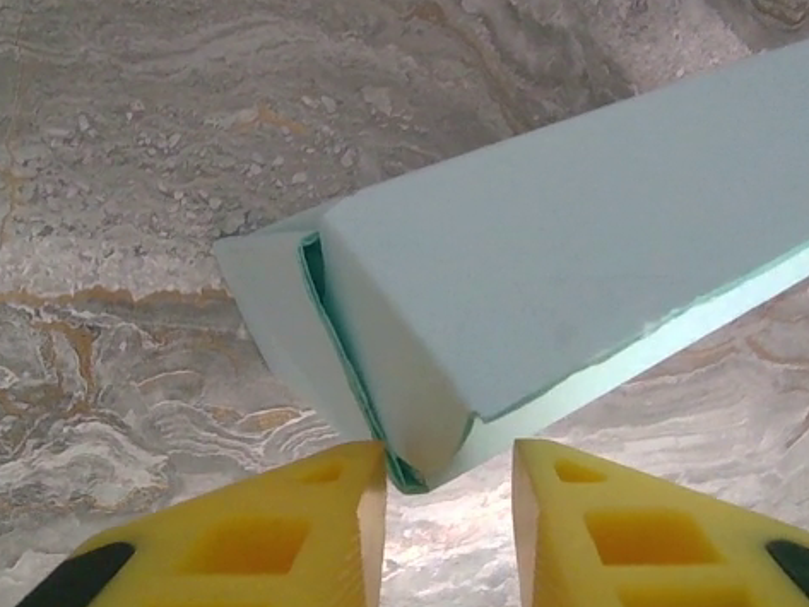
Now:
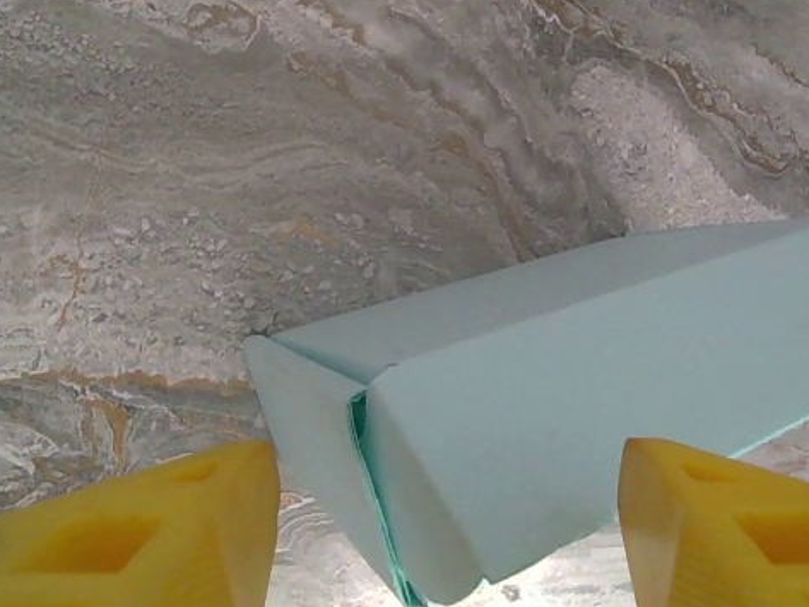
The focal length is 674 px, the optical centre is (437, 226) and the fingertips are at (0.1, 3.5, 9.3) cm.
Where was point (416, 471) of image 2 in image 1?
[379, 301]
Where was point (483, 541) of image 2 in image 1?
[468, 372]
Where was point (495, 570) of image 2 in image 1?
[488, 405]
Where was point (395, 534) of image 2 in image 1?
[374, 398]
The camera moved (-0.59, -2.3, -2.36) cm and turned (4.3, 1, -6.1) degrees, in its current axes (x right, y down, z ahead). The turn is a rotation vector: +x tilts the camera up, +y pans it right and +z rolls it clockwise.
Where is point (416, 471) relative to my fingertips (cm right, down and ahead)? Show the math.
Same point in image 1: (379, 301)
Lens distortion: small
With the camera's turn undone = (379, 301) rotated by (-4.3, -1, 6.1) degrees = (356, 345)
Parallax in y = 345 − 471 = -126 px
Pixels from centre = 345 − 226 = 119 px
Depth = (focal length × move down − pixels from centre × move ahead) / parallax = (674 × (-2.3) − 119 × (-2.36)) / (-126) = (-1550.2 − (-280.84)) / (-126) = -1269.36 / (-126) = 10.1 cm
Right of the camera = (x − centre x) × depth / focal length = (416 − 437) × 10.1 / 674 = -0.3 cm
Down from the camera = (y − centre y) × depth / focal length = (471 − 226) × 10.1 / 674 = 3.7 cm
Offset = (right, down, depth) − fingertips = (-0.3, 3.7, 10.1) − (0.1, 3.5, 9.3) = (-0.4, 0.2, 0.8) cm
Between the fingers? maybe
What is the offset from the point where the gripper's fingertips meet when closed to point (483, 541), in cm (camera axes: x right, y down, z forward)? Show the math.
Same point in image 1: (468, 372)
Lens distortion: small
With the camera's turn undone = (468, 372) rotated by (-4.3, -1, 6.1) degrees = (438, 428)
Parallax in y = 428 − 541 = -113 px
Pixels from centre = 428 − 226 = 202 px
Depth = (focal length × move down − pixels from centre × move ahead) / parallax = (674 × (-2.3) − 202 × (-2.36)) / (-113) = (-1550.2 − (-476.72)) / (-113) = -1073.48 / (-113) = 9.5 cm
Right of the camera = (x − centre x) × depth / focal length = (483 − 437) × 9.5 / 674 = 0.6 cm
Down from the camera = (y − centre y) × depth / focal length = (541 − 226) × 9.5 / 674 = 4.4 cm
Offset = (right, down, depth) − fingertips = (0.6, 4.4, 9.5) − (0.1, 3.5, 9.3) = (0.5, 0.9, 0.2) cm
Between the fingers? yes
